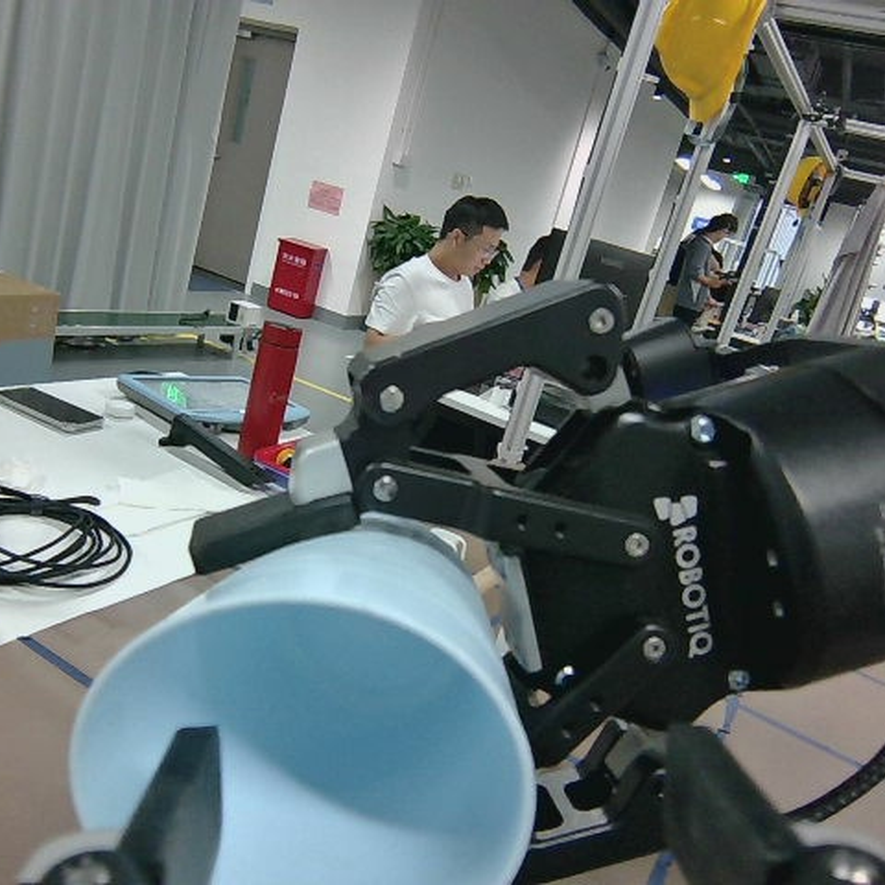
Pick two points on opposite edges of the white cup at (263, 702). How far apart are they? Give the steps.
Real span ≈ 7.9 cm
Edge pixels: (85, 702), (511, 702)
Span in the image = 511 − 85 = 426 px
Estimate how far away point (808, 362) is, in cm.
20.4
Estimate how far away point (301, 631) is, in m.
0.212
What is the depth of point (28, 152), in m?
3.762
